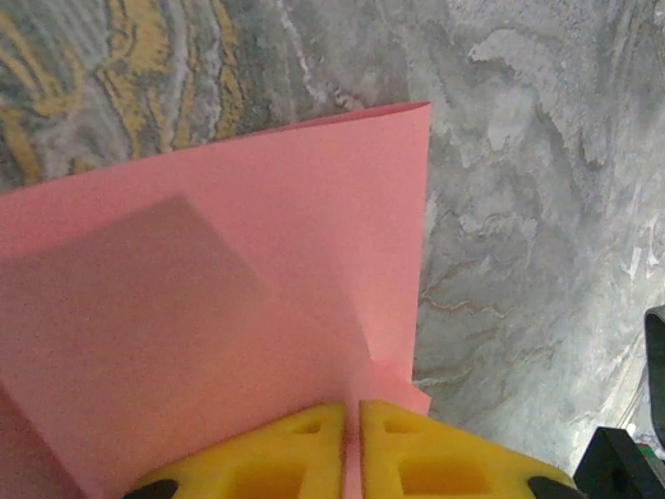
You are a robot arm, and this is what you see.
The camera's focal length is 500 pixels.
Is point (488,447) further away from the camera than point (567,444)? No.
Quick sanity check: point (475,47) more than 4.2 centimeters out from the camera? Yes.
What's the depth of point (188,320) in this frame? Round it. About 6 centimeters.
Which is more close to camera, point (383,170) or point (239,101)? Point (239,101).
